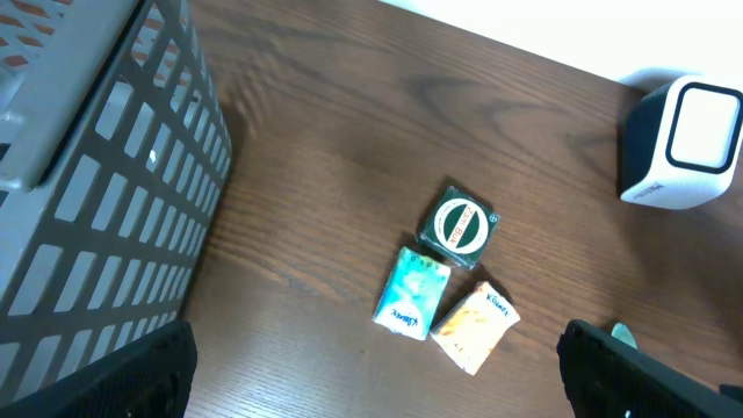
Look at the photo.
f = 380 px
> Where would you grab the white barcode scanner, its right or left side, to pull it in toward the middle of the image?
left
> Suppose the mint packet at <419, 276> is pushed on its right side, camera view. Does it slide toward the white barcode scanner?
no
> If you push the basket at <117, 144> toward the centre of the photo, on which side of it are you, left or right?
left
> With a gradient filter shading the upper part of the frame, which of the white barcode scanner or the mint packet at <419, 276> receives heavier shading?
the white barcode scanner
